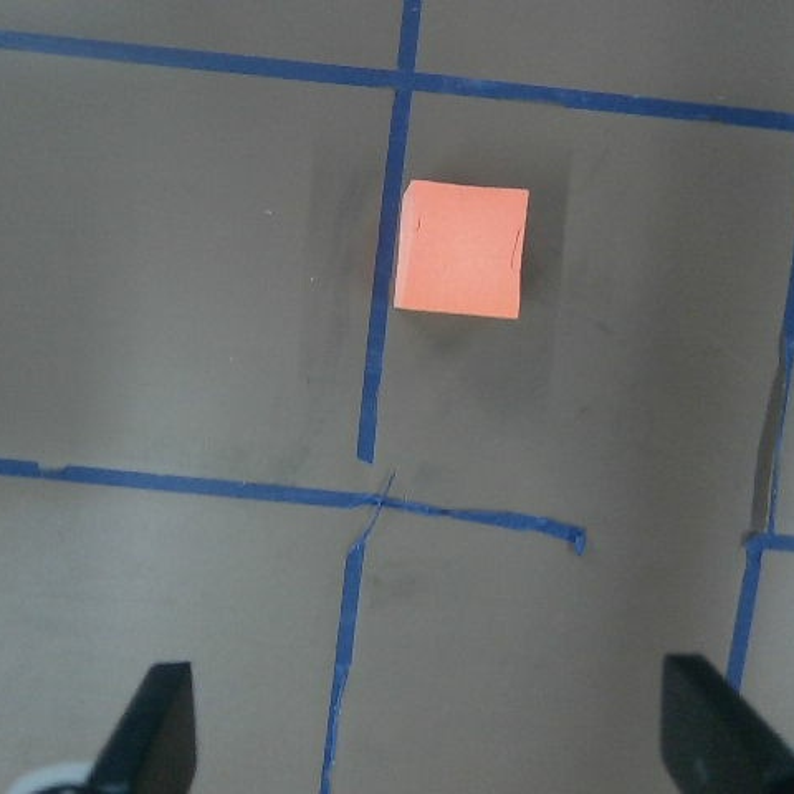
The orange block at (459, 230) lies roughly 26.2 cm from the fingertips.
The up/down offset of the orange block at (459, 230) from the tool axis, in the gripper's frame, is 11.5 cm up.
